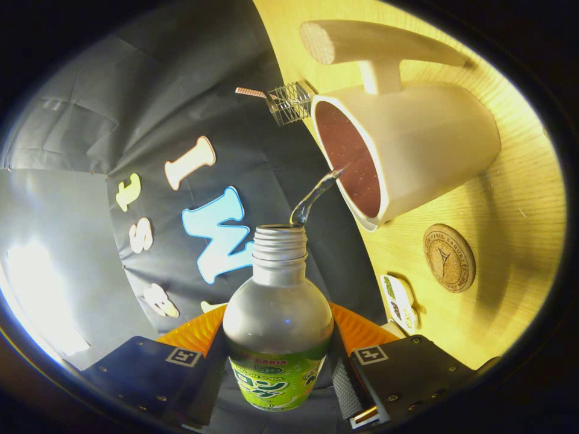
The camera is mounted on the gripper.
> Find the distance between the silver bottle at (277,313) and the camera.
approximately 3.4 in
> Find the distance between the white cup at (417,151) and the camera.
approximately 2.3 in
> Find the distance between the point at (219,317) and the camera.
approximately 4.2 in
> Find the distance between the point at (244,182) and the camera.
approximately 27.8 in
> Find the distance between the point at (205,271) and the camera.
approximately 28.2 in
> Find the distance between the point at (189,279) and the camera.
approximately 29.1 in
